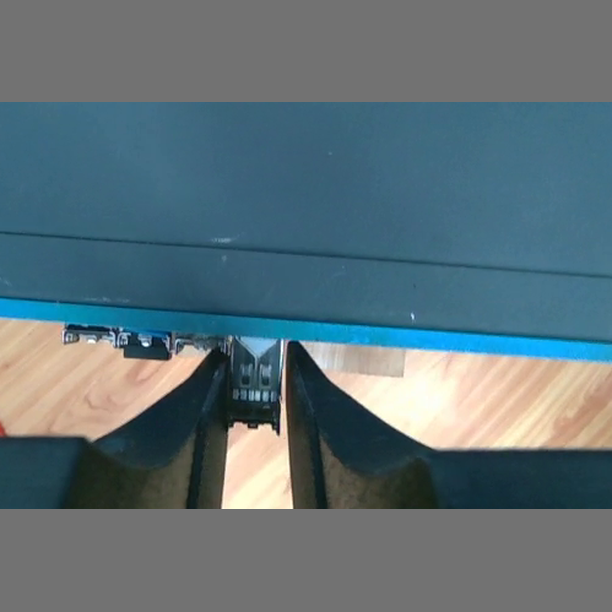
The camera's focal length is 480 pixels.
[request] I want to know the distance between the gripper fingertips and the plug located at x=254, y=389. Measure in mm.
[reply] 26 mm.
